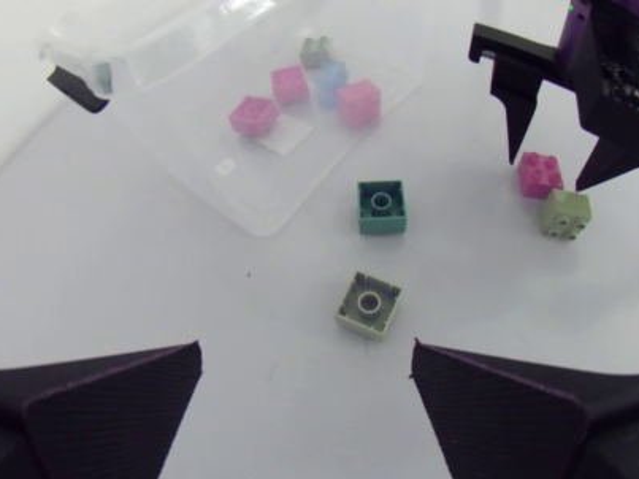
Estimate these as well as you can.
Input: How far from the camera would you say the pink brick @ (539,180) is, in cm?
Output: 22.3cm
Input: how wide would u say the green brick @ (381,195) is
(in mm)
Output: 32mm
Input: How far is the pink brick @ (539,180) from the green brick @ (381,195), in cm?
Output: 12.5cm
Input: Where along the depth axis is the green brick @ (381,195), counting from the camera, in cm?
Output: 23.7cm
